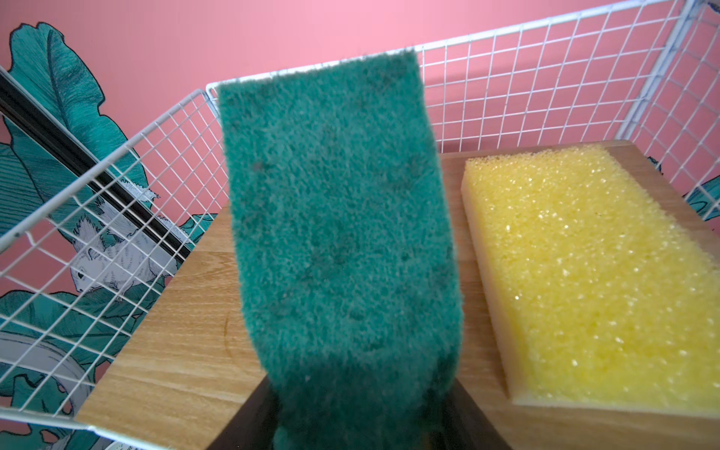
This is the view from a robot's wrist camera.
* **extra depth of the spot at 124,430 over the spot at 280,92 (centimeters):** 4.2
* **deeper of the spot at 293,125 and the spot at 97,97:** spot at 97,97
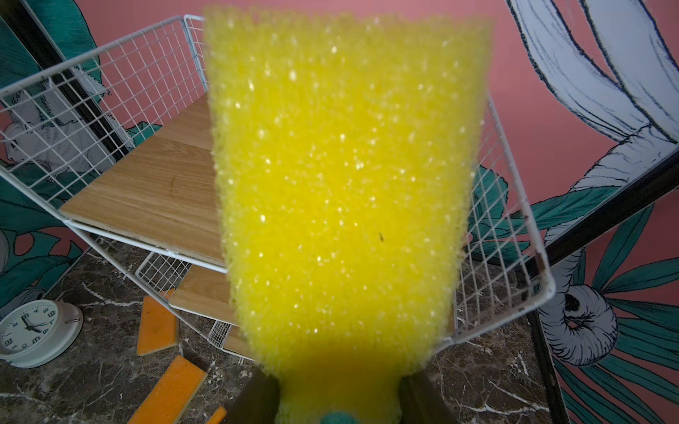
* **extra depth of the spot at 579,212 over the spot at 610,51 (centimeters):** 19.2
* **deeper of the spot at 195,310 and the spot at 143,327:** spot at 143,327
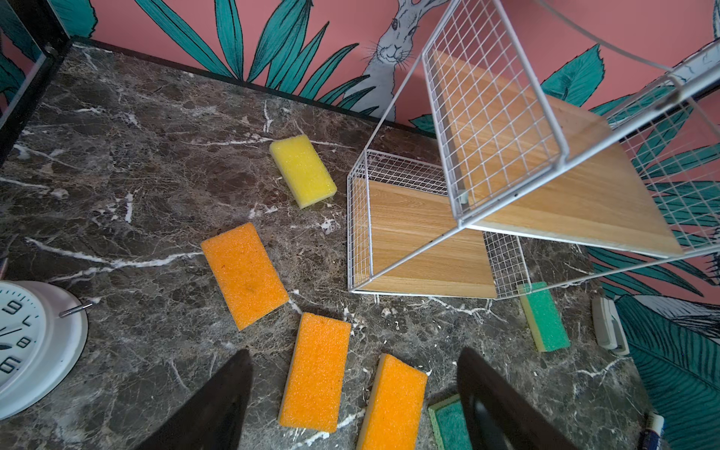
* **extra depth of the spot at 125,76 over the spot at 176,295 (centimeters):** 8.3
* **deeper of the spot at 116,279 and the spot at 459,364:** spot at 116,279
